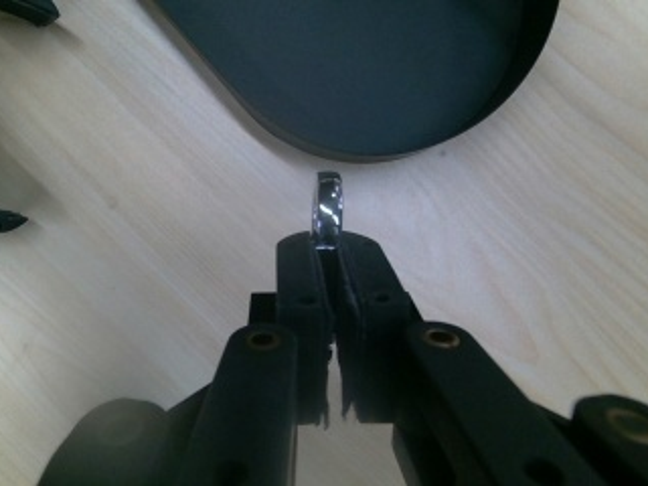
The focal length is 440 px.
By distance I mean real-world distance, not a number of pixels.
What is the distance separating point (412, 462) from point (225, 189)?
0.163 metres

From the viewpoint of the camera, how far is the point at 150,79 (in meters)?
0.205

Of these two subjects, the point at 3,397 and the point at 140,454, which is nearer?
the point at 140,454

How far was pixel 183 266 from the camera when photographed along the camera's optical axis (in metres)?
0.210

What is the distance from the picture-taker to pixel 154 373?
0.690 feet

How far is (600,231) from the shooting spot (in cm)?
22.8

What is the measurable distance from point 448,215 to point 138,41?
0.172 m

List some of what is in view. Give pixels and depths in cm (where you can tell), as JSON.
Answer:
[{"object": "small silver ring", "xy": [327, 205]}, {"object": "black oval tray", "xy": [363, 69], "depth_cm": 21.3}]

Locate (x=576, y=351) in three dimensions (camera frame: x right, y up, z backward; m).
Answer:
(0.125, -0.054, -0.230)

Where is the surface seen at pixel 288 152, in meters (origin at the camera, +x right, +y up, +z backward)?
(-0.018, 0.044, -0.213)

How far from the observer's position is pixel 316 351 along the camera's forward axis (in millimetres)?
80

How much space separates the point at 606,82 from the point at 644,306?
11.2cm

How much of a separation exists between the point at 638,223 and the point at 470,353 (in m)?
0.209

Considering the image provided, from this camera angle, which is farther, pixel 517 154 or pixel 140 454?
pixel 517 154

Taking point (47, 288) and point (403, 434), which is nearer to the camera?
point (403, 434)

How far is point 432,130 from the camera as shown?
0.218 metres

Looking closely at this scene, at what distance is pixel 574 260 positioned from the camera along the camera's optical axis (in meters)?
0.227

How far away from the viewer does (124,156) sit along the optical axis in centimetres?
20.5
